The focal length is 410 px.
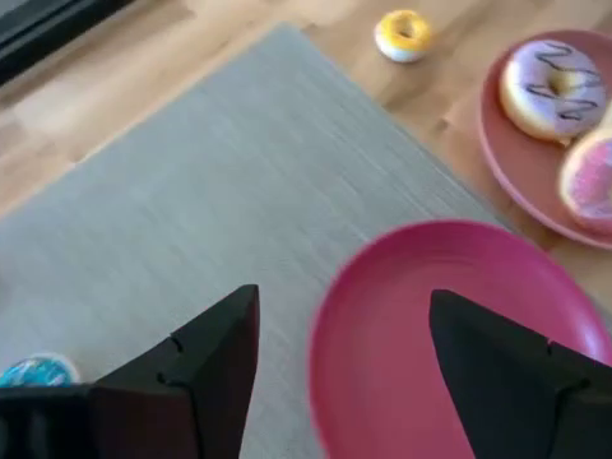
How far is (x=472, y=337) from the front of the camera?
8.4 centimetres

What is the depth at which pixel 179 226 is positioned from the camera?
0.987 ft

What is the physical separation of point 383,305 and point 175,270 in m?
0.15

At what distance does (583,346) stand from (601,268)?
7.3cm

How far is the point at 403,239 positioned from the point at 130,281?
190 millimetres

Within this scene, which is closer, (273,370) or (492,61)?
(273,370)

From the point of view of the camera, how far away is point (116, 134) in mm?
325

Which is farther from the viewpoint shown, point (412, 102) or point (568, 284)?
point (412, 102)

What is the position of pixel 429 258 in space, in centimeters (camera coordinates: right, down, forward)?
(8.8, 2.1, 29.4)

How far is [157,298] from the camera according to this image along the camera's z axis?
28.2 centimetres

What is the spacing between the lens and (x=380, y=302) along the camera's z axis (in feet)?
0.93

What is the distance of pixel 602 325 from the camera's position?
0.26m

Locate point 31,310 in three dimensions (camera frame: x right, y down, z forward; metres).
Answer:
(-0.183, 0.054, 0.275)

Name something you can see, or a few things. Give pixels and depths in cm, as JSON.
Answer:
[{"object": "plate", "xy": [514, 152], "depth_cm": 32.1}]

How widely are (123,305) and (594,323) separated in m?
0.31

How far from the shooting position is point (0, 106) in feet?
1.08

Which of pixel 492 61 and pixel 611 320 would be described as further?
pixel 492 61

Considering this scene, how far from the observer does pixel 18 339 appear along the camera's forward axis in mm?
268
